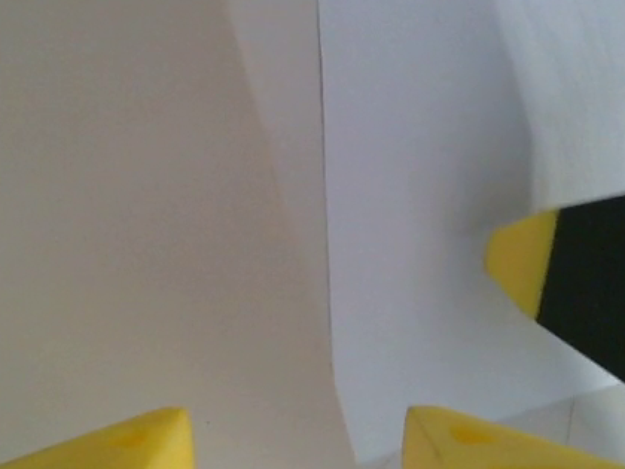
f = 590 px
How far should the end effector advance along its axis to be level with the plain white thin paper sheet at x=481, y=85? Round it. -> It's 6 inches.
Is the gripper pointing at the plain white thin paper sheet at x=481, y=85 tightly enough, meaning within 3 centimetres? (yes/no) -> no
